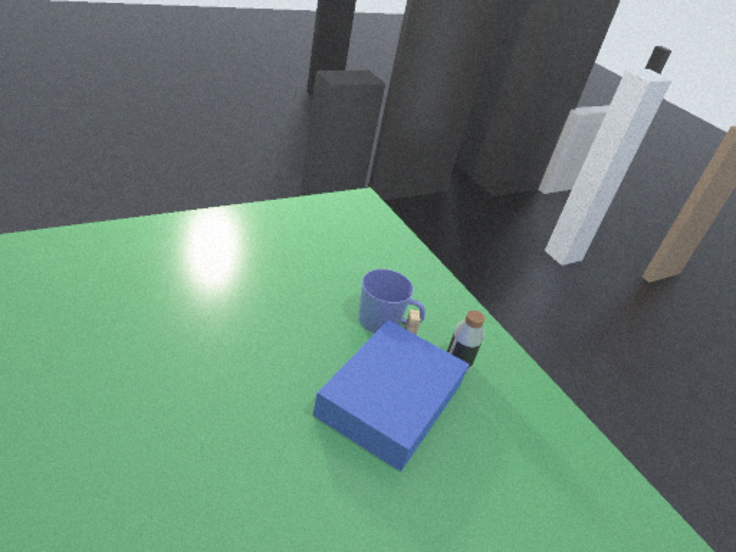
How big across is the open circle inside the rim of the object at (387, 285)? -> 89 mm
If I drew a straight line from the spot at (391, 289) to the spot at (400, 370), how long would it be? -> 208 mm
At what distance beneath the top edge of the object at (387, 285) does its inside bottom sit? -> 78 mm
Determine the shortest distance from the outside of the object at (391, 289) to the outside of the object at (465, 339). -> 62 mm
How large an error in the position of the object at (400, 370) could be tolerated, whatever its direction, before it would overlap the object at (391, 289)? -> 12 mm
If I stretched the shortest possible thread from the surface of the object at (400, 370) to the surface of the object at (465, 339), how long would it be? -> 19 mm
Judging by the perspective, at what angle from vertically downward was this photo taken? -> 53°
